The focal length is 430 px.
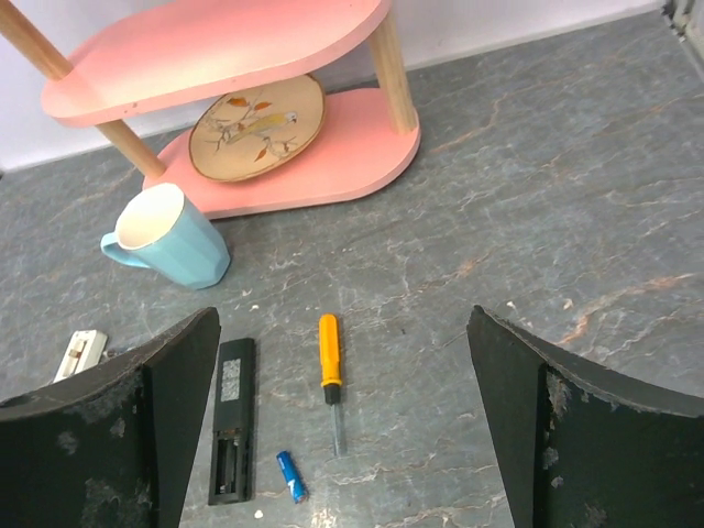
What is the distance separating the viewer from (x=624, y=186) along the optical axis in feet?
1.368

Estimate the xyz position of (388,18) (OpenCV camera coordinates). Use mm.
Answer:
(36, -228, 394)

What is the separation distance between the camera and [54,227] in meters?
0.676

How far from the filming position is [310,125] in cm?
53.1

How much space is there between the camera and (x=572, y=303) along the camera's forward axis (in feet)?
1.232

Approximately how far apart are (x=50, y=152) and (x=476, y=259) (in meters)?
0.806

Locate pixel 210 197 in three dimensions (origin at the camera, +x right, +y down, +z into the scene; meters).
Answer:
(-0.179, -0.086, 0.551)

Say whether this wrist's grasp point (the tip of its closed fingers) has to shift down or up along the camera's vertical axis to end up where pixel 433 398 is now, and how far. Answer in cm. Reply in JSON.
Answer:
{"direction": "down", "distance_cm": 9.7}

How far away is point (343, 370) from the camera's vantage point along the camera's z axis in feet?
1.340

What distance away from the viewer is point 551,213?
42.6cm

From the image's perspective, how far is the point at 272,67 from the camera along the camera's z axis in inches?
14.14

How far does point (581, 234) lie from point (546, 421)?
0.367 meters

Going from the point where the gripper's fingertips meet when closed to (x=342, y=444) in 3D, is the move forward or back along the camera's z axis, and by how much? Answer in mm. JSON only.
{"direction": "forward", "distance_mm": 224}

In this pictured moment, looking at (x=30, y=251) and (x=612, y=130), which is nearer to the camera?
(x=612, y=130)

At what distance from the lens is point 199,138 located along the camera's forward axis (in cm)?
58.6

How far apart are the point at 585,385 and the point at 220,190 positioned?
0.529m

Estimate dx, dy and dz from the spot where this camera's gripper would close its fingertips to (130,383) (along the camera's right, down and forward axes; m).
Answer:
(-0.044, 0.007, -0.059)

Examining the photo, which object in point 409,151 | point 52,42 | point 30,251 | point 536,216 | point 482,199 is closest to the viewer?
point 536,216

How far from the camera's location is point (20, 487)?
2.38 inches

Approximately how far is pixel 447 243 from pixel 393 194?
9.6cm

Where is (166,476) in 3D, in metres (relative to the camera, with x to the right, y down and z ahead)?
(-0.045, 0.052, 0.105)

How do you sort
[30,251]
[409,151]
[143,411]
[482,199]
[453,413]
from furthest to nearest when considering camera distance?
[30,251] → [409,151] → [482,199] → [453,413] → [143,411]

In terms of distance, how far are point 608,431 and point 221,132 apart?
23.91 inches

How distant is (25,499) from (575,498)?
9.1cm

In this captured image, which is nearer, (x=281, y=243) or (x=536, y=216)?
(x=536, y=216)

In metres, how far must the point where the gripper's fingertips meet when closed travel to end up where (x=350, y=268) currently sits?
0.316

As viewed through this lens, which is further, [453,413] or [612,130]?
[612,130]
